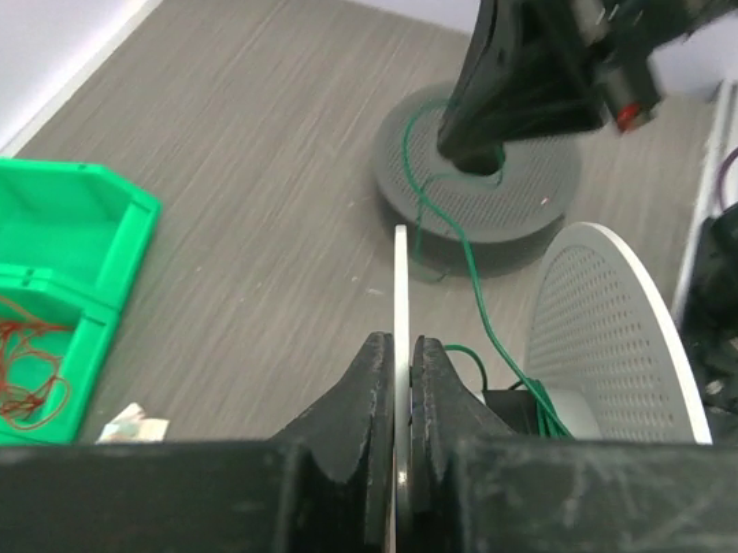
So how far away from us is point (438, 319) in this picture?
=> 0.552 m.
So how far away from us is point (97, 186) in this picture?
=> 0.574 m.
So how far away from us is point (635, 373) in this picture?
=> 0.151 m.
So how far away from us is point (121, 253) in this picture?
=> 0.555 m.
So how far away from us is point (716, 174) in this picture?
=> 0.616 m.
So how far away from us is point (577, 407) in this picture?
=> 0.189 m.
